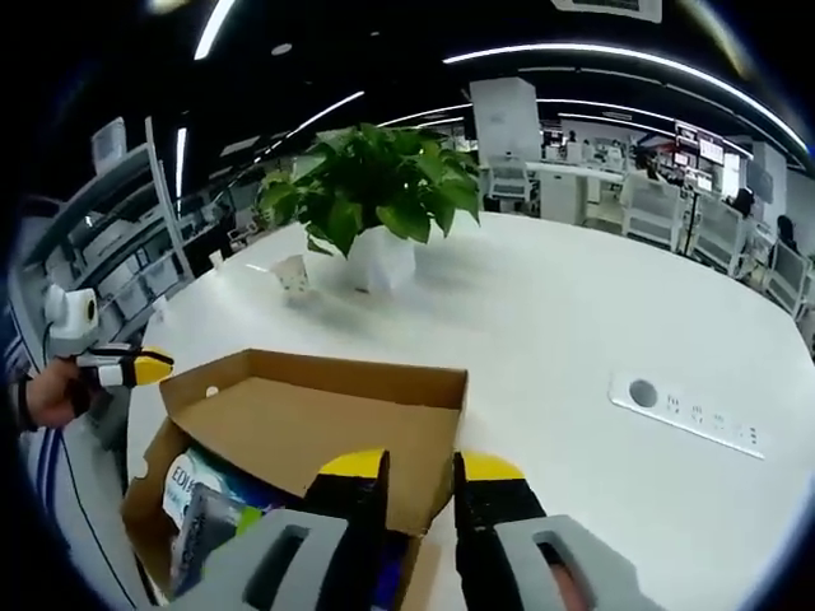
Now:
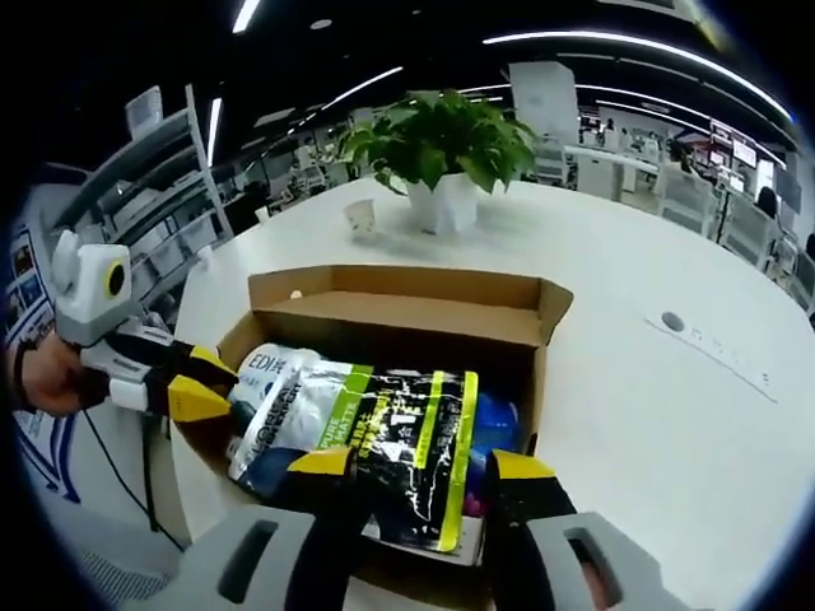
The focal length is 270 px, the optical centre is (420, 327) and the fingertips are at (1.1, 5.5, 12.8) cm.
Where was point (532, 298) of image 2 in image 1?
[455, 394]
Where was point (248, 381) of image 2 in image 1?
[172, 496]
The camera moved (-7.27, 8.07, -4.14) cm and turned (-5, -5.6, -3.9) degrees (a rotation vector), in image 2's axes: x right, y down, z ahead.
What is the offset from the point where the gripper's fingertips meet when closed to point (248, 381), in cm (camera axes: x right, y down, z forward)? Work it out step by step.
In image 1: (172, 496)
Lens distortion: too large to triangulate
Depth by eye ≈ 21.1 cm
Right of the camera ≈ -16.0 cm
Down from the camera ≈ 5.0 cm
From the fingertips = (right, down, depth) - fingertips = (-16.0, 5.0, 21.1) - (1.1, 5.5, 12.8) = (-17.1, -0.5, 8.3) cm
Between the fingers? no
